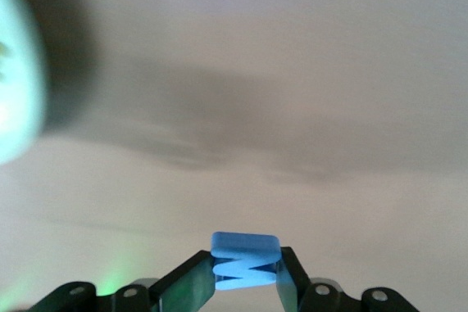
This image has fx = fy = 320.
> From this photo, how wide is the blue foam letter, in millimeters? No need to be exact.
28
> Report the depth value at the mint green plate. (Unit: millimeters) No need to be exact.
159
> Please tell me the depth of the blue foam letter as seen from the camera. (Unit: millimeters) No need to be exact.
140
